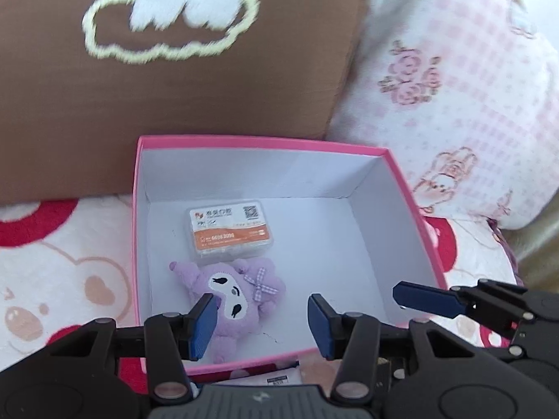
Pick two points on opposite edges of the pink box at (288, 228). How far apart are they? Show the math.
Actual span ≈ 22.2 cm
Edge pixels: (287, 139), (290, 359)
Span in the image = √((290 − 287)² + (359 − 139)²) = 220 px
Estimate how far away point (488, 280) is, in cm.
17.8
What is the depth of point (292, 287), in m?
0.348
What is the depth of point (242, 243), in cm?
32.5
